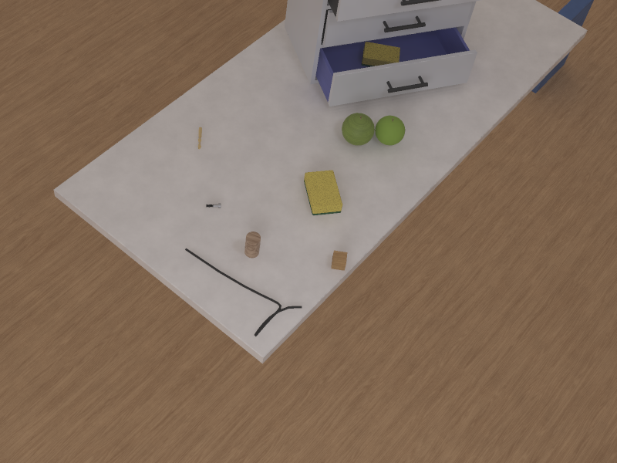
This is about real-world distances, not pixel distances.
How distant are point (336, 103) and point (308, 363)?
3.256 feet

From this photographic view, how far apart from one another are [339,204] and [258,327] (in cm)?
37.5

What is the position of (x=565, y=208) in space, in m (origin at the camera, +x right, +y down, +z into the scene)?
(0.993, -0.088, 3.483)

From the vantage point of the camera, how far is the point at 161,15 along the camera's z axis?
3861 mm

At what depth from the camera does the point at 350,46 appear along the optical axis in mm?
2499

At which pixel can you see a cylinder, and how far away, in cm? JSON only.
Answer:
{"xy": [252, 245], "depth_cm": 203.4}

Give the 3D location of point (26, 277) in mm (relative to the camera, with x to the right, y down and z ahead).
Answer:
(-953, 155, 3050)

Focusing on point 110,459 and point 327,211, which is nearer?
point 327,211

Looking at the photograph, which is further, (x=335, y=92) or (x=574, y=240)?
(x=574, y=240)

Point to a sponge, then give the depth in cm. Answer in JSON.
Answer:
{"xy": [322, 192], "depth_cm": 217.0}

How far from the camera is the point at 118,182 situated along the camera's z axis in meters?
2.160

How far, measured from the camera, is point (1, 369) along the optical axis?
9.347 feet

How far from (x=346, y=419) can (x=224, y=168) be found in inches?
41.46

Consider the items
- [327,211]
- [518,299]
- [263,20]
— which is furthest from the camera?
[263,20]

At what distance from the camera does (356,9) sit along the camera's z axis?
2163 mm

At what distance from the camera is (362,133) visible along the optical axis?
2.253 metres

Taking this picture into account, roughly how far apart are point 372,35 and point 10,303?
1.520m

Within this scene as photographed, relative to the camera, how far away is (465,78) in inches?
96.44

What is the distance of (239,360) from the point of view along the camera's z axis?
2957 mm
